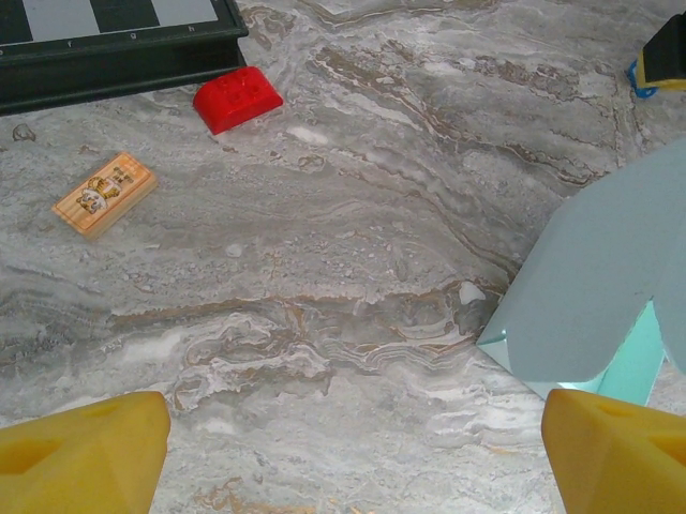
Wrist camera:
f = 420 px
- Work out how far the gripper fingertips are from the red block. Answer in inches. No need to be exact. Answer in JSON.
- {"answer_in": 11}
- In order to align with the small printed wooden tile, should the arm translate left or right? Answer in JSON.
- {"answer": "left"}
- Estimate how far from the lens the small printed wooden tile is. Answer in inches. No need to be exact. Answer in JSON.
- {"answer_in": 11}
